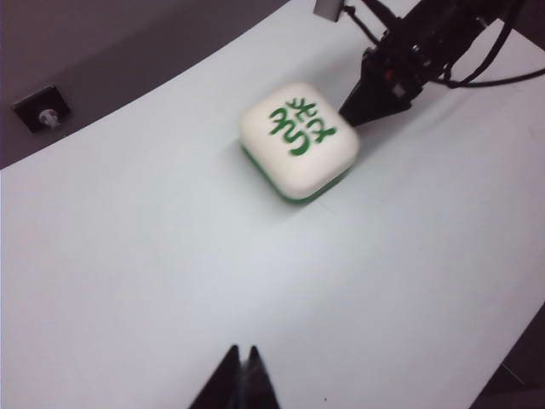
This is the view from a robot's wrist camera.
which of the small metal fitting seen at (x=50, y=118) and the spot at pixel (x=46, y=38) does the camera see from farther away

the small metal fitting seen at (x=50, y=118)

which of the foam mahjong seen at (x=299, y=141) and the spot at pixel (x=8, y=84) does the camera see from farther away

the spot at pixel (x=8, y=84)

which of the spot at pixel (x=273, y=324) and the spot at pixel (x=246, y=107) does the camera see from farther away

the spot at pixel (x=246, y=107)

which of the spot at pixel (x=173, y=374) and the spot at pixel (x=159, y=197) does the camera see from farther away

the spot at pixel (x=159, y=197)

